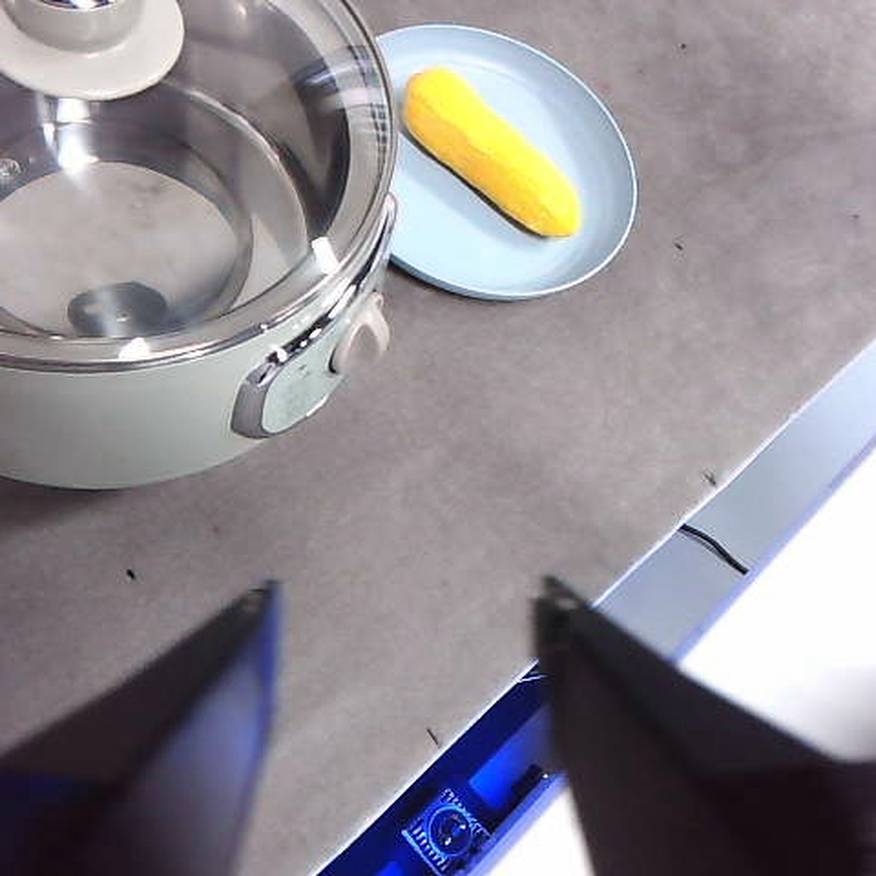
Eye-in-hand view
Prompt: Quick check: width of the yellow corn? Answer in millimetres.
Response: 40

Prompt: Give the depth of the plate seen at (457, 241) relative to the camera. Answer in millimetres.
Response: 490

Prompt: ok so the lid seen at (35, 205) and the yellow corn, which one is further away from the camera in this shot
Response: yellow corn

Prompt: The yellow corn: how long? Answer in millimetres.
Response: 132

